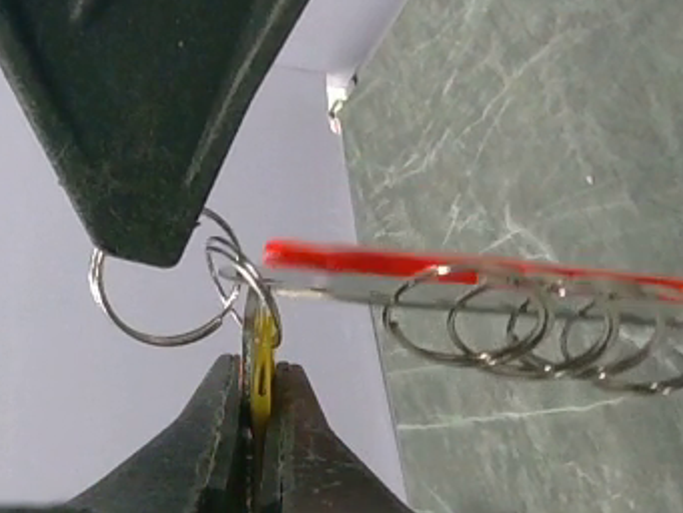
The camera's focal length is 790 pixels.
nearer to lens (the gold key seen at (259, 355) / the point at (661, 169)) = gold key seen at (259, 355)
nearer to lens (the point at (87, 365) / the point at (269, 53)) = point at (269, 53)
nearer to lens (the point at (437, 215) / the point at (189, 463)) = point at (189, 463)
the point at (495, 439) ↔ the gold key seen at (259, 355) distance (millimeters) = 429
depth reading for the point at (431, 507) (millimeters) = 590
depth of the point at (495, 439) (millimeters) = 525
